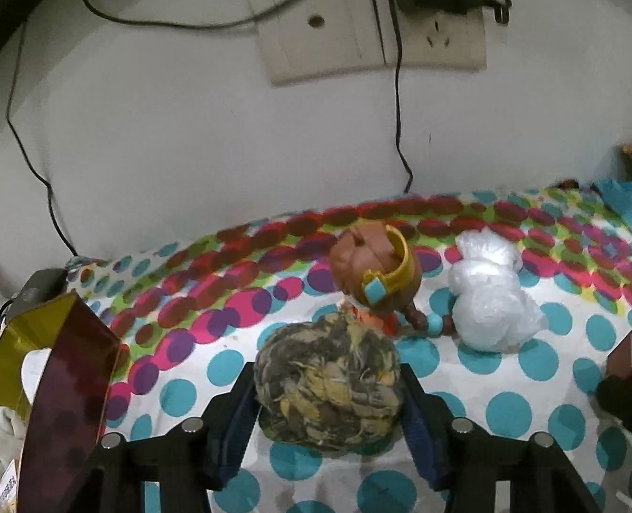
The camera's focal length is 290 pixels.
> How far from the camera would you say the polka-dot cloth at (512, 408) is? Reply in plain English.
Measured from the camera, the polka-dot cloth at (512, 408) is 3.9 in away.
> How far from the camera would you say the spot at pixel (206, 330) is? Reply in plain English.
Measured from the camera, the spot at pixel (206, 330) is 7.0 in away.
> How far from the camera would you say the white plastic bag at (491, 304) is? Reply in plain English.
Measured from the camera, the white plastic bag at (491, 304) is 4.2 in away.
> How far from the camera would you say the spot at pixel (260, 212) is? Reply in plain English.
Measured from the camera, the spot at pixel (260, 212) is 10.4 in away.
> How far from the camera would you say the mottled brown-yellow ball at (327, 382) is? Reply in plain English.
Measured from the camera, the mottled brown-yellow ball at (327, 382) is 2.9 in away.
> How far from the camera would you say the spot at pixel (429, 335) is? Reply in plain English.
Measured from the camera, the spot at pixel (429, 335) is 5.6 in away.
